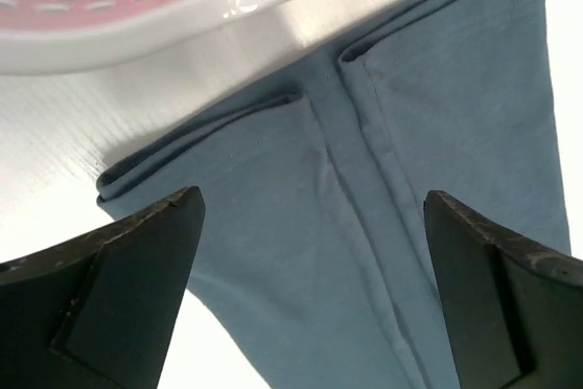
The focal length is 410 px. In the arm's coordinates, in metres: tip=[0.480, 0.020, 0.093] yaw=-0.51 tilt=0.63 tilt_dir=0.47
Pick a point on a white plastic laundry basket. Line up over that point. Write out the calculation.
White plastic laundry basket: pixel (87, 23)
Going straight down, the gripper lands at: (262, 136)
Error right in the picture ≈ -0.060 m
Error up in the picture ≈ 0.064 m
Picture right, in the arm's axes = (cos(yaw), sin(yaw)) = (cos(-0.51), sin(-0.51)) = (0.873, -0.488)
Picture up, in the arm's axes = (-sin(yaw), cos(yaw)) = (0.488, 0.873)
Move = error right · picture right + error up · picture up = -0.060 · (0.873, -0.488) + 0.064 · (0.488, 0.873) = (-0.021, 0.085) m
Goal = tip + move = (0.480, 0.020) + (-0.021, 0.085) = (0.459, 0.105) m
Length of the move = √((-0.021)² + 0.085²) = 0.088 m
Lined up already (within 0.02 m)? 0.088 ≥ 0.02, so no
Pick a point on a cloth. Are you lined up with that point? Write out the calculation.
Cloth: pixel (315, 164)
Going straight down, the gripper lands at: (262, 136)
Error right in the picture ≈ 0.029 m
Error up in the picture ≈ -0.021 m
Picture right, in the arm's axes = (cos(yaw), sin(yaw)) = (cos(-0.51), sin(-0.51)) = (0.873, -0.488)
Picture up, in the arm's axes = (-sin(yaw), cos(yaw)) = (0.488, 0.873)
Move = error right · picture right + error up · picture up = 0.029 · (0.873, -0.488) + (-0.021) · (0.488, 0.873) = (0.015, -0.032) m
Goal = tip + move = (0.480, 0.020) + (0.015, -0.032) = (0.495, -0.012) m
Length of the move = √(0.015² + (-0.032)²) = 0.035 m
Lined up (within 0.02 m)? 0.035 ≥ 0.02, so no
